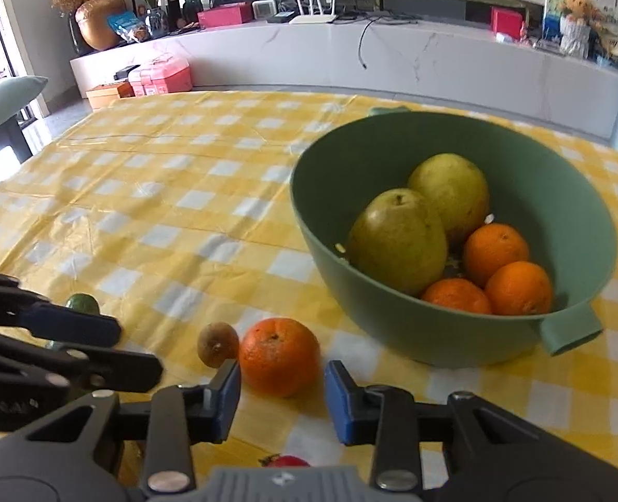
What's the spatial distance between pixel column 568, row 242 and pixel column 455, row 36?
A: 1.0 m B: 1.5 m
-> B: 1.5 m
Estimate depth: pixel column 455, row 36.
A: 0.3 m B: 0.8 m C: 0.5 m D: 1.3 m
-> D: 1.3 m
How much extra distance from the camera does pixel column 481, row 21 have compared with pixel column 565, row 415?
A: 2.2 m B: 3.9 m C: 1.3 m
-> C: 1.3 m
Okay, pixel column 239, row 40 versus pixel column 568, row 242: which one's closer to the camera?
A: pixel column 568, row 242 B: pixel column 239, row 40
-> A: pixel column 568, row 242
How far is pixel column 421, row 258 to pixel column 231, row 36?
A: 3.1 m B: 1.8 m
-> B: 1.8 m
